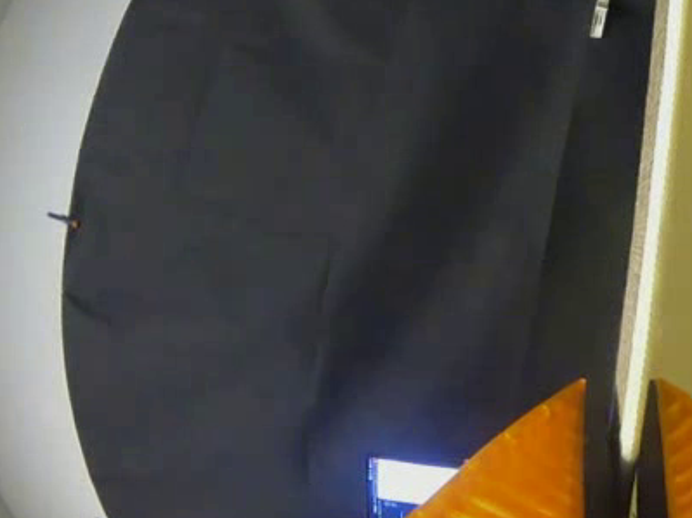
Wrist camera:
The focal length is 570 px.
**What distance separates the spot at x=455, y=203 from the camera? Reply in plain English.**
Looking through the camera, the spot at x=455, y=203 is about 99.4 centimetres away.

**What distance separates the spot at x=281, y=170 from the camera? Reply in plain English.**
Looking through the camera, the spot at x=281, y=170 is about 106.9 centimetres away.

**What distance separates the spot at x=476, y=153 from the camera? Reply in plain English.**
Looking through the camera, the spot at x=476, y=153 is about 98.1 centimetres away.

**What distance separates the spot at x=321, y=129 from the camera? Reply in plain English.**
Looking through the camera, the spot at x=321, y=129 is about 104.9 centimetres away.

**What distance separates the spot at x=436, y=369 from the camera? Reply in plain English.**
Looking through the camera, the spot at x=436, y=369 is about 101.5 centimetres away.

